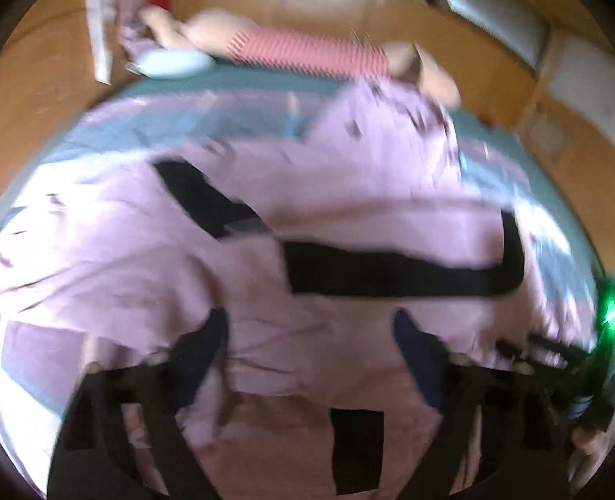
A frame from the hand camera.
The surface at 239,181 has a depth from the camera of 252 mm.
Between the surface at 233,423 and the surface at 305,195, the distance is 225 mm.
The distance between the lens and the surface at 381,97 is 467 mm.
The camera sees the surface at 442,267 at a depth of 213 mm.
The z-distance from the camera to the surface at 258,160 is 279 mm.
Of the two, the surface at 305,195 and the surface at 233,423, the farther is the surface at 305,195.
